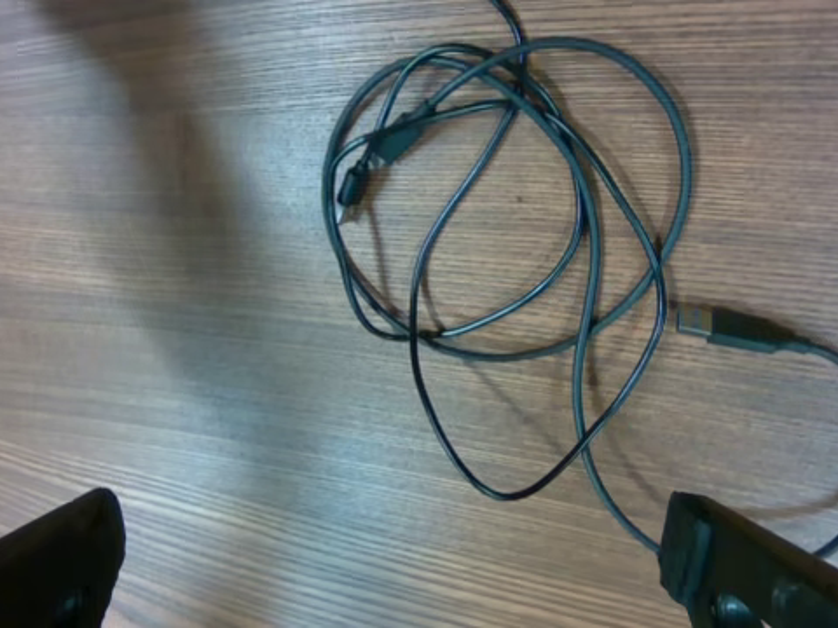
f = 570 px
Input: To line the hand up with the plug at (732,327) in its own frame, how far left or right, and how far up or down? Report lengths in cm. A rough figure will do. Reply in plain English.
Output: To center the plug at (732,327) on the tool axis, the gripper moves 13 cm right and 3 cm down.
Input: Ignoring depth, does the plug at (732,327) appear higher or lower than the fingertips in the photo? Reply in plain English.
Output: The plug at (732,327) is higher in the photo.
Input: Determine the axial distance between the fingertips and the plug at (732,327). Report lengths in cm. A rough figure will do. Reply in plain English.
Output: Ignoring sideways offset, the plug at (732,327) is ahead of the fingertips along the gripper's axis by 13 cm.
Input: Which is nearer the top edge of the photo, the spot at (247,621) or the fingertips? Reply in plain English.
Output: The fingertips are nearer the top of the photo than the spot at (247,621).
